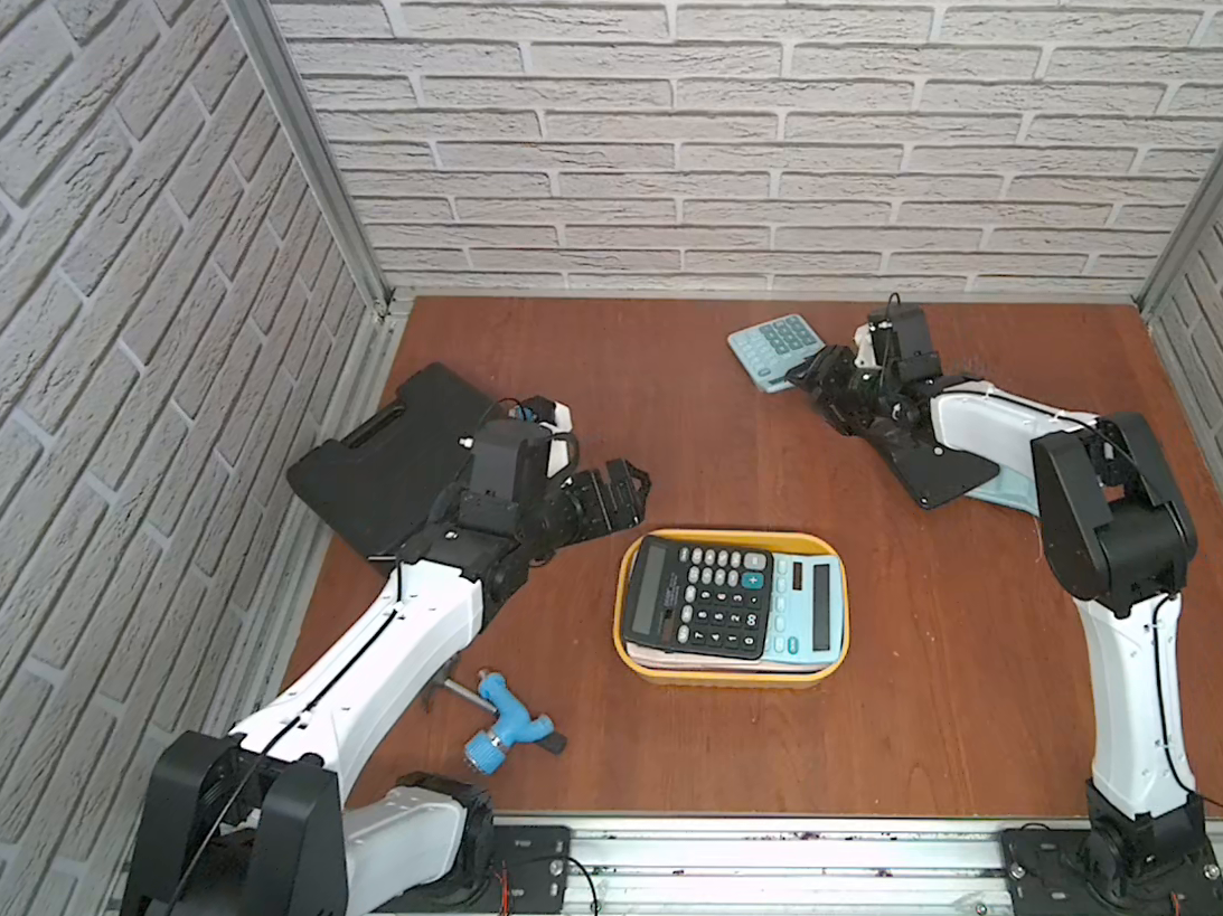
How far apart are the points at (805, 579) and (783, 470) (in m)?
0.19
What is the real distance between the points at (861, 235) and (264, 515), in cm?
86.7
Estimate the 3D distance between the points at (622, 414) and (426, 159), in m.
0.43
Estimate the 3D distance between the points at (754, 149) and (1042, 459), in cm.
62.5
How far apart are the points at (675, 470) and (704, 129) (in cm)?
44.4
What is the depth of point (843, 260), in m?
1.22
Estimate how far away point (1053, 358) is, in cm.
116.4
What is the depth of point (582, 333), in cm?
118.5
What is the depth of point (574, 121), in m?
1.05
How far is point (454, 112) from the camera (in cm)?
103.4
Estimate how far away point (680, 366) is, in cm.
114.4
